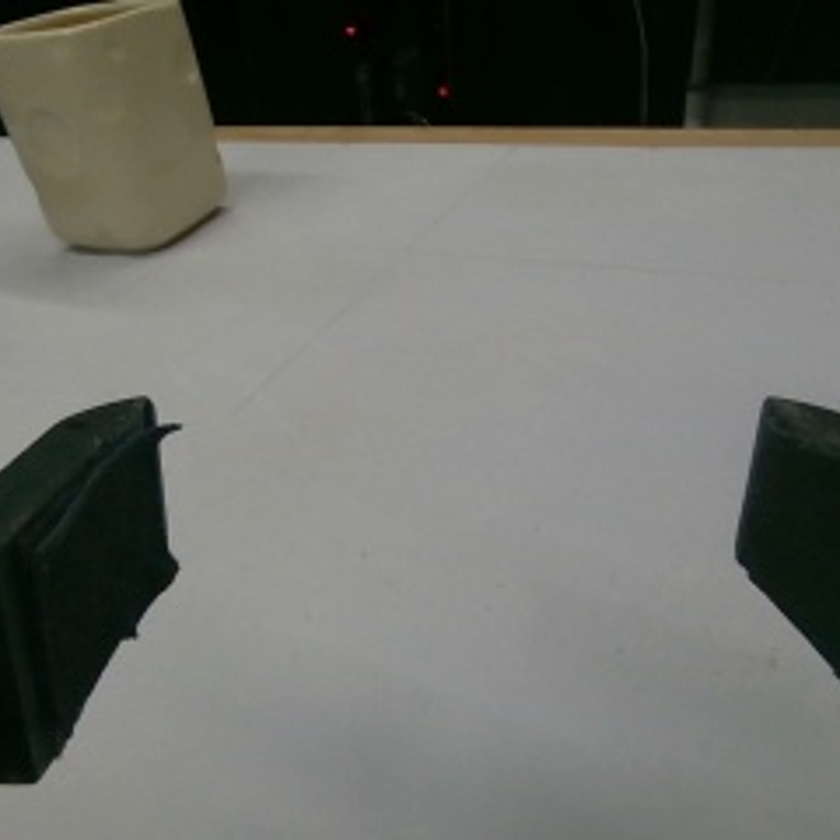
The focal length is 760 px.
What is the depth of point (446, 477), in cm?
22.1
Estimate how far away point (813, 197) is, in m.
0.34
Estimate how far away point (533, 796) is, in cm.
14.4
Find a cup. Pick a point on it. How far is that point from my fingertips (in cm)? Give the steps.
Where the fingertips would meet: at (450, 464), depth ~ 11.2 cm
Cup: at (89, 64), depth ~ 33.6 cm
Ahead = object depth - fingertip depth = 33.6 - 11.2 = 22.4 cm
Right of the fingertips ~ -14.3 cm
Down from the fingertips ~ -16.4 cm
Distance = sqrt(ahead**2 + right**2 + down**2) = sqrt(22.4**2 + (-14.3)**2 + (-16.4)**2) = 31.2 cm
